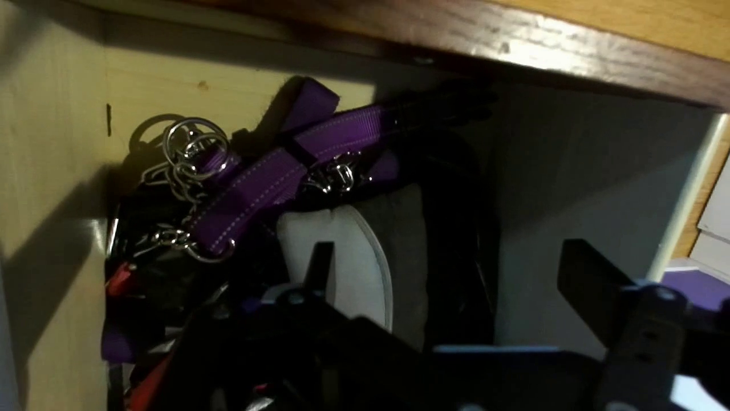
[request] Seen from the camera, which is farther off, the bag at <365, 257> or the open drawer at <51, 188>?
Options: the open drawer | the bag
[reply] the bag
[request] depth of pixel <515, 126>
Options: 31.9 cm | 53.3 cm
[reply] 31.9 cm
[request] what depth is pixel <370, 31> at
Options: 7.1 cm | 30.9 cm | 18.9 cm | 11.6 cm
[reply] 11.6 cm
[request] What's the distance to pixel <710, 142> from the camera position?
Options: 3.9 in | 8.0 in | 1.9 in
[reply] 8.0 in
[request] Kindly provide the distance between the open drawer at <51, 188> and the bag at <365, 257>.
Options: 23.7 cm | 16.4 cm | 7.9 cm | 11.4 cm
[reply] 16.4 cm
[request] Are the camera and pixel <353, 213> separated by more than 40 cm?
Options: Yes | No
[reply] No
